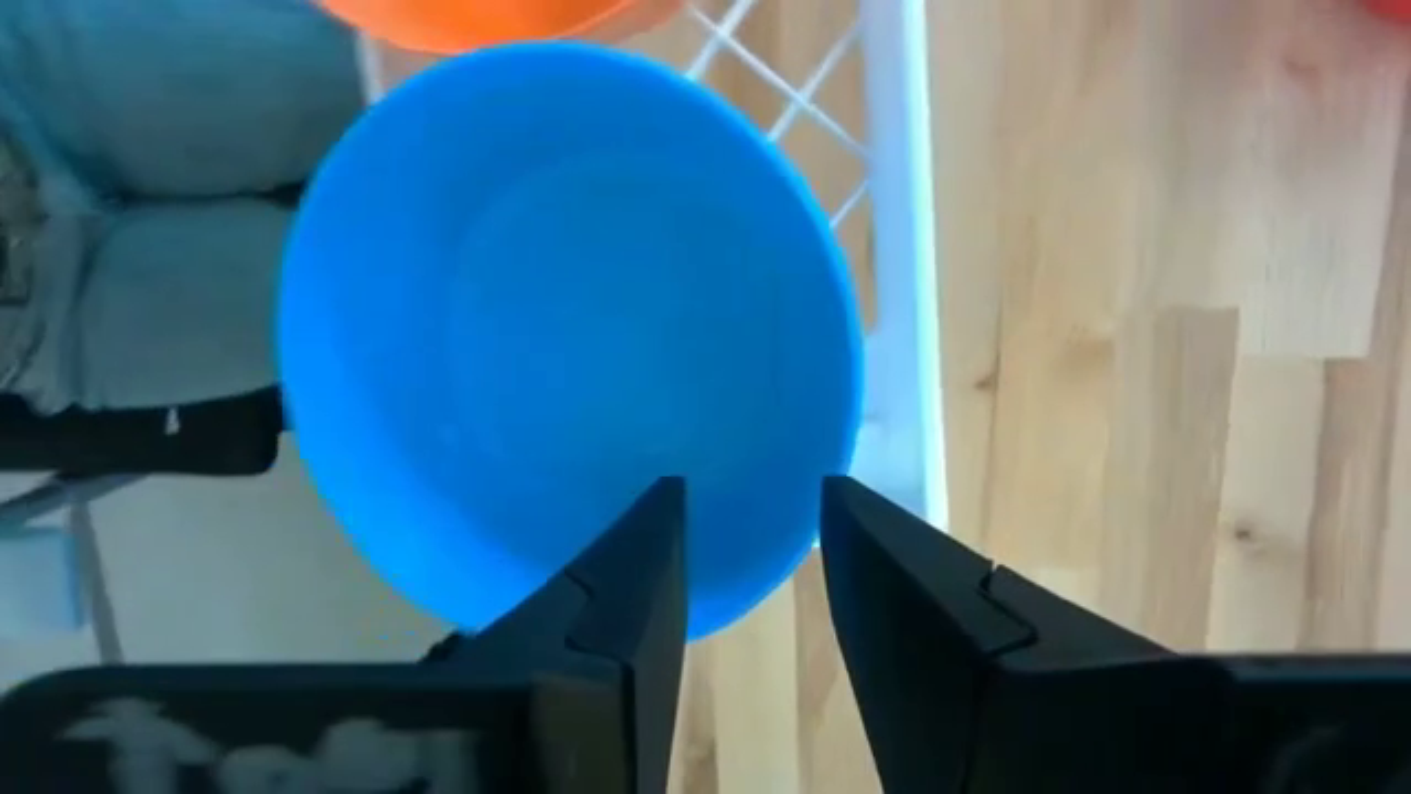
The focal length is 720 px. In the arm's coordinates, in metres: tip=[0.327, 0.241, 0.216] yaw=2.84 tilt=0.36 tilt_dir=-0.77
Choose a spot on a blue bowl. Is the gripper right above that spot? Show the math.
Blue bowl: pixel (569, 331)
Going straight down, the gripper lands at: (807, 462)
Error right in the picture ~ -0.062 m
Error up in the picture ~ 0.020 m
Picture right, in the arm's axes = (cos(yaw), sin(yaw)) = (cos(2.84), sin(2.84)) = (-0.955, 0.297)
Picture up, in the arm's axes = (-sin(yaw), cos(yaw)) = (-0.297, -0.955)
Move = error right * picture right + error up * picture up = -0.062 * (-0.955, 0.297) + 0.020 * (-0.297, -0.955) = (0.053, -0.038) m
Target = tip + move = (0.327, 0.241) + (0.053, -0.038) = (0.380, 0.203) m
Length of the move = sqrt(0.053**2 + (-0.038)**2) = 0.065 m
Lined up (within 0.02 m)? 0.065 >= 0.02, so no
